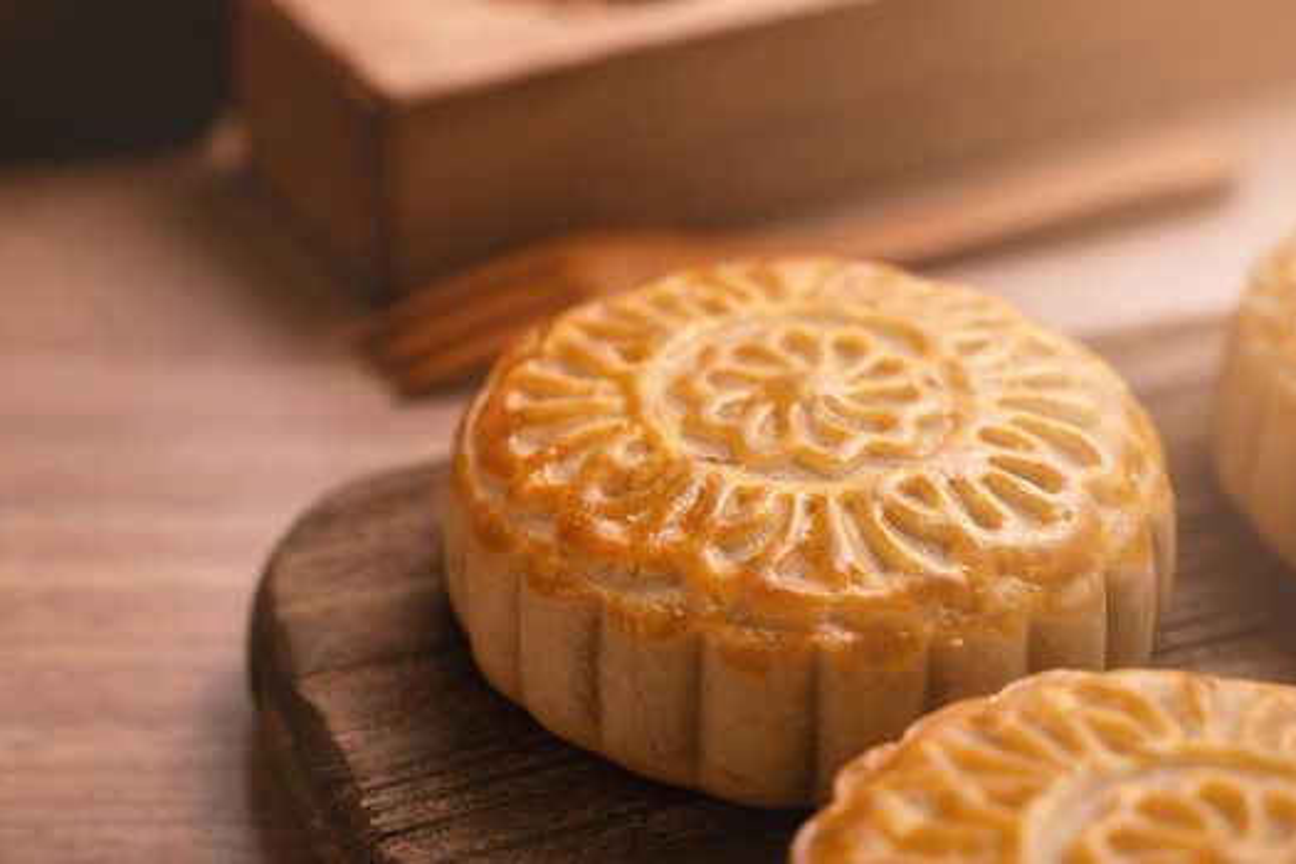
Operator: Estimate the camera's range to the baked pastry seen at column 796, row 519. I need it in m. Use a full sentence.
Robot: In this image, the depth of the baked pastry seen at column 796, row 519 is roughly 0.379 m.
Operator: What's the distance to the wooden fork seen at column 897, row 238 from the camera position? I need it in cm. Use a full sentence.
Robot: The wooden fork seen at column 897, row 238 lies at roughly 48.9 cm from the camera.
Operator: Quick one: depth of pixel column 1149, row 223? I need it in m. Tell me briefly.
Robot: Pixel column 1149, row 223 sits 0.500 m from the camera.
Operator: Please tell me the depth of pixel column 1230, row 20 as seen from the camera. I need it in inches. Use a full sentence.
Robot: Measured from the camera, pixel column 1230, row 20 is 20.3 in away.
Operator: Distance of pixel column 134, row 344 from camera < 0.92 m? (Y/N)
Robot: Y.
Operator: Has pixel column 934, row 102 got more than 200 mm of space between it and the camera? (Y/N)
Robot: Y.
